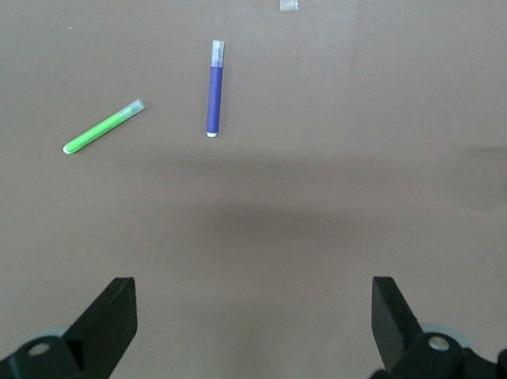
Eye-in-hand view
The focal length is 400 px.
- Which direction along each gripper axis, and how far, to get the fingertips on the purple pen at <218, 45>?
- left: 7.5 cm / up: 15.1 cm / forward: 39.8 cm
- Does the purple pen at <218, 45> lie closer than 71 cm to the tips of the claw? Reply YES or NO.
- YES
